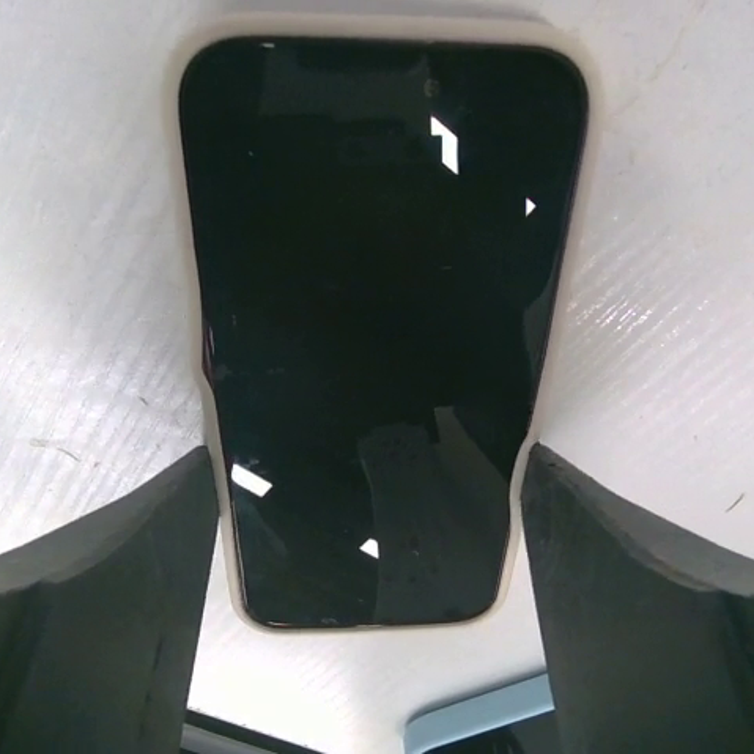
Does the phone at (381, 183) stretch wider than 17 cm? No
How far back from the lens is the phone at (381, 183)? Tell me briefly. I'd estimate 11.2 cm.
